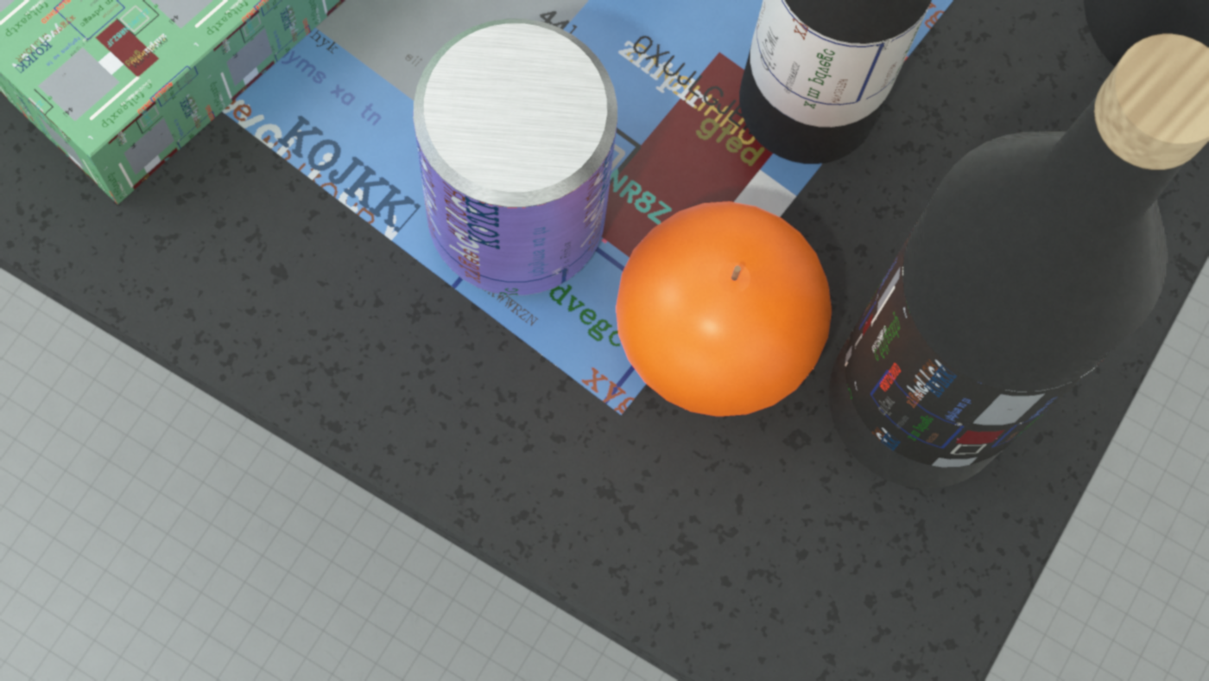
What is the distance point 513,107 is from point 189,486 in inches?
39.81

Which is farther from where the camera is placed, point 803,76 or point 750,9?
point 750,9

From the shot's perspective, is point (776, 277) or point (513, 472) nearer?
point (776, 277)

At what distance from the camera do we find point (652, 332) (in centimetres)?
68.0

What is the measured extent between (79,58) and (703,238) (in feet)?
0.84

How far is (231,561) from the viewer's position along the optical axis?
156.8 cm

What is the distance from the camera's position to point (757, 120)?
75.7 cm

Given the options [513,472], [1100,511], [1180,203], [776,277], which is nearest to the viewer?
[776,277]

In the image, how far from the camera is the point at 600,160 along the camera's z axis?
2.138 feet

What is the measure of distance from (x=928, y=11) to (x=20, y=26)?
1.251 feet

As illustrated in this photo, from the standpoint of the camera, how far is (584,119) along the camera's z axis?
25.68 inches

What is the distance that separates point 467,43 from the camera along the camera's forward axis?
659 mm

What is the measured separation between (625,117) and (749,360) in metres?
0.15

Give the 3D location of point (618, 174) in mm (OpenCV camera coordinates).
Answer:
(6, -70, 765)

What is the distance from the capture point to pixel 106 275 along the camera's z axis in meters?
0.74

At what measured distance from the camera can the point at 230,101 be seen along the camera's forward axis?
764 millimetres

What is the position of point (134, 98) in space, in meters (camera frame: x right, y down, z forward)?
(-0.184, -0.094, 0.709)

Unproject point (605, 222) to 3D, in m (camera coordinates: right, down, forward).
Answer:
(0.001, -0.049, 0.759)

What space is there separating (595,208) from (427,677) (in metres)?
0.93

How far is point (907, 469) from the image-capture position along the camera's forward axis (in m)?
0.71

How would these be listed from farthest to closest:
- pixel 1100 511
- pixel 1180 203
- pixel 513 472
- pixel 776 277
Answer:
pixel 1100 511
pixel 1180 203
pixel 513 472
pixel 776 277

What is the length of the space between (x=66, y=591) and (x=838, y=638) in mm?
1011
